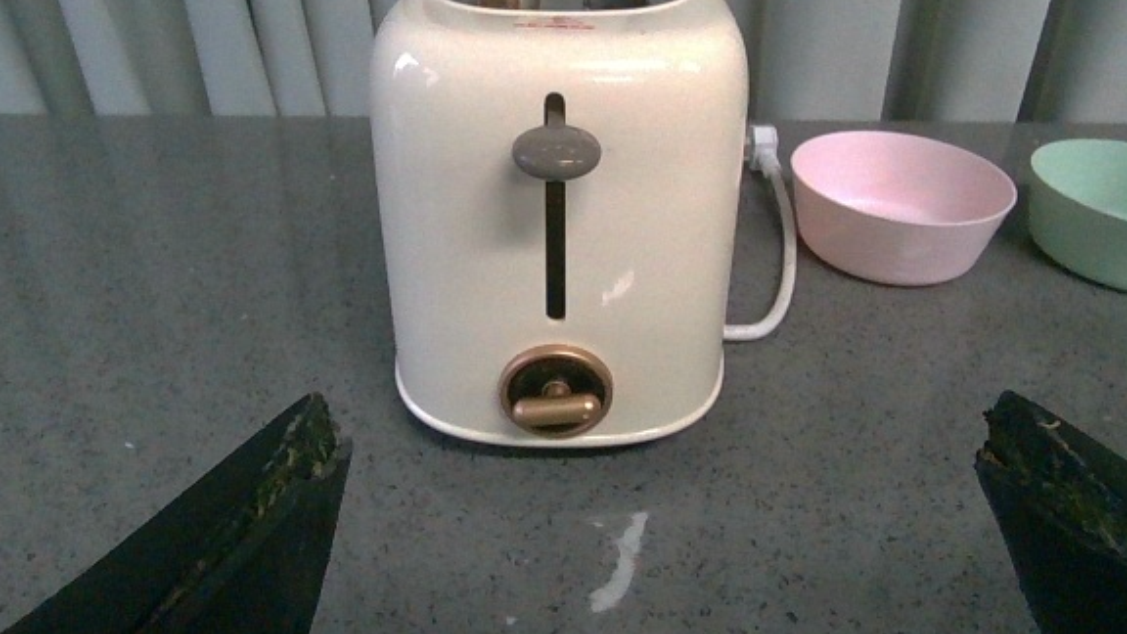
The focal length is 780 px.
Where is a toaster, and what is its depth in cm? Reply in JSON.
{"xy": [560, 141], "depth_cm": 21.1}
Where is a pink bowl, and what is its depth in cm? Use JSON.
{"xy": [873, 224], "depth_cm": 38.7}
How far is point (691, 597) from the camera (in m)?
0.248
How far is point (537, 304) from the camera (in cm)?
25.6
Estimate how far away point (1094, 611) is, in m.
0.080
